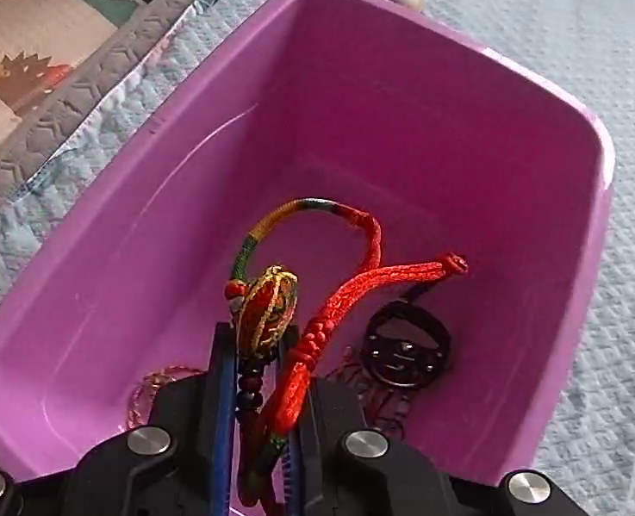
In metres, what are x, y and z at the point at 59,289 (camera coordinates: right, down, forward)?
(-0.132, 0.018, 0.249)

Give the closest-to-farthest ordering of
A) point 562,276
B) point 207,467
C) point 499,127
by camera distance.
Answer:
point 207,467 → point 562,276 → point 499,127

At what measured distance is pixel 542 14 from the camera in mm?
613

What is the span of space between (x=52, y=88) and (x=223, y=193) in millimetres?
314

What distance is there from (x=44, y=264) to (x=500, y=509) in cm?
23.4

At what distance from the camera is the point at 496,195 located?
0.408 meters

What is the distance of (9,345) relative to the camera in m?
0.225

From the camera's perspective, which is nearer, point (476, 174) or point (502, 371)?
point (502, 371)

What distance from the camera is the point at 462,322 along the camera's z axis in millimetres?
435

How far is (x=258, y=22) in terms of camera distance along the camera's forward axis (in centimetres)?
31.2

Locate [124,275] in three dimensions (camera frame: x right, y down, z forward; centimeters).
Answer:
(-11.9, 1.2, 31.2)

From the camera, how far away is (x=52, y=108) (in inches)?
20.35

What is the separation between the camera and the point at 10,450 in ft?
0.656

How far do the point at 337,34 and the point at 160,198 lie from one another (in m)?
0.174

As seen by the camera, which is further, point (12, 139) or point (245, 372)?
point (12, 139)

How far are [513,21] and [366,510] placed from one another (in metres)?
0.671

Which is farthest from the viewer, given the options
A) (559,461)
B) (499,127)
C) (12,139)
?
(12,139)

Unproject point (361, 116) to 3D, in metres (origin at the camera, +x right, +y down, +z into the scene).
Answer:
(0.037, -0.114, 0.418)

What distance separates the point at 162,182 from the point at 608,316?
418mm

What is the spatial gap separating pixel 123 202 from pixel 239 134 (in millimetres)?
121

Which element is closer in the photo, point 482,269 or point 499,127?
point 499,127

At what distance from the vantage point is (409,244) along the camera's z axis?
0.466m

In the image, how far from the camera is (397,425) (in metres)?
0.403
